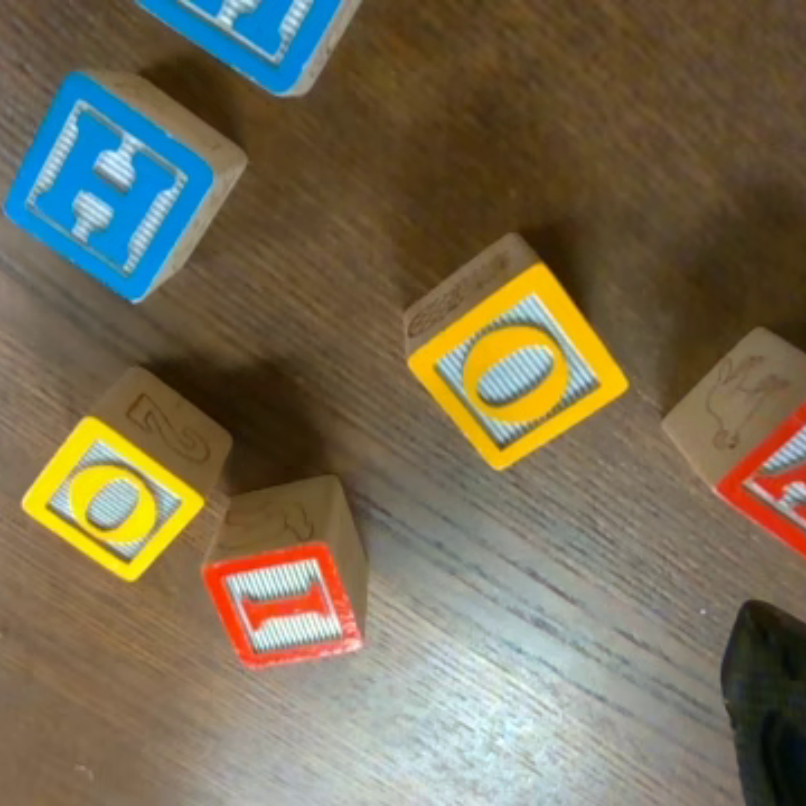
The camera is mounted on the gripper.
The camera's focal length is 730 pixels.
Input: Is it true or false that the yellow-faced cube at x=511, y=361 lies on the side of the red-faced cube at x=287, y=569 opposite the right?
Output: False.
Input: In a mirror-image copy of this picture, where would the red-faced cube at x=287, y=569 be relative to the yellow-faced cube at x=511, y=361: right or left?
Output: Right.
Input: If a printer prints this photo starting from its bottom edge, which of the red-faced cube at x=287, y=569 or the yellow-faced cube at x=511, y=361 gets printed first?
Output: The red-faced cube.
